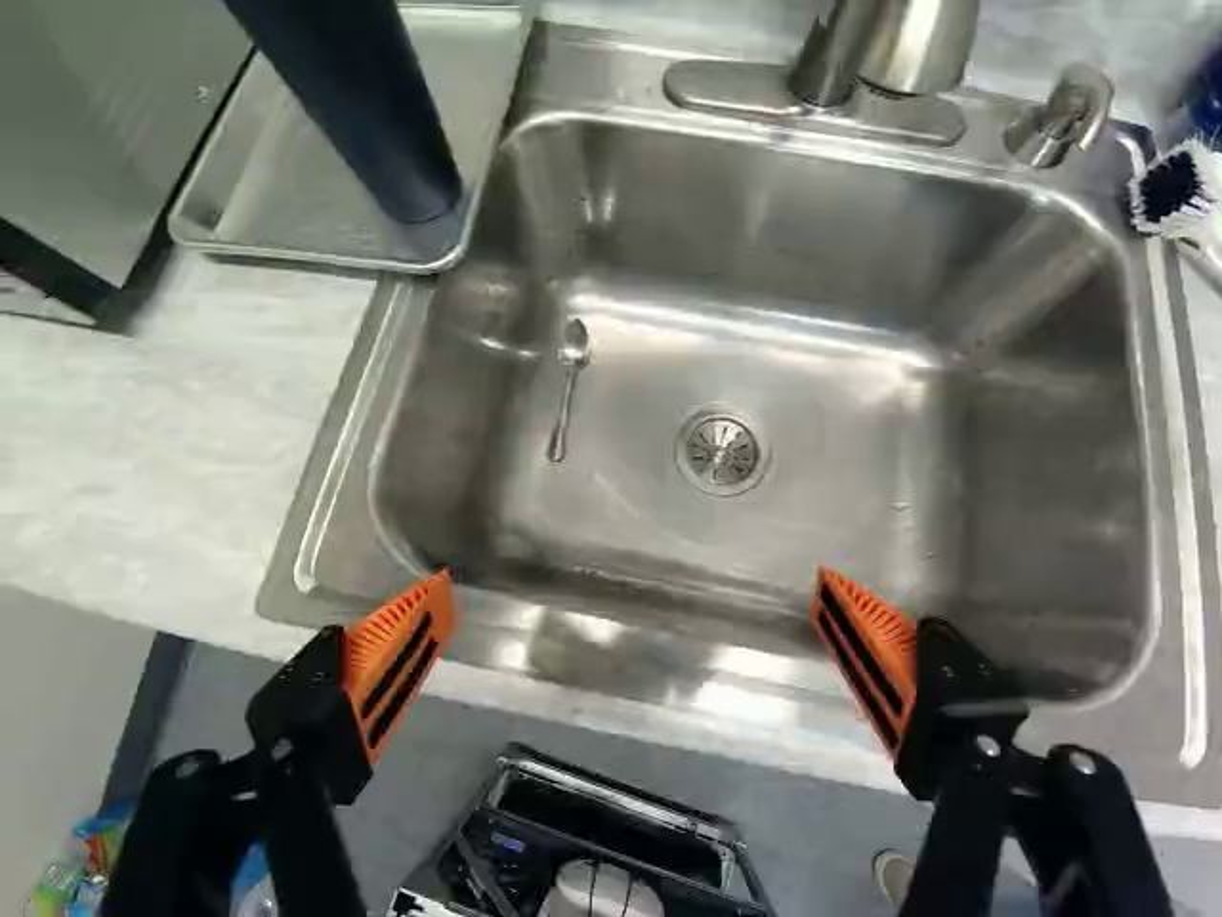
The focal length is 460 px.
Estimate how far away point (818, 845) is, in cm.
98.0
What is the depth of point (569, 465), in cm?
53.7
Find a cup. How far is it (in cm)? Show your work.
Pixel: (365, 96)
Endpoints: (315, 122), (411, 50)
Span in the image = sqrt((411 - 315)^2 + (122 - 50)^2) = 120 px
Real span ≈ 7.3 cm
Depth = focal length * real span / span in the image = 460 * 7.3 / 120 = 28.0 cm
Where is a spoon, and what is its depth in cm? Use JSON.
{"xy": [569, 384], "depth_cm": 55.5}
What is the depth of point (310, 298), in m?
0.347
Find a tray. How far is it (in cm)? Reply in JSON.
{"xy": [277, 184], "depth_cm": 37.2}
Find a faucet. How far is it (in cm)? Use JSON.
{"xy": [833, 54], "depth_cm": 33.3}
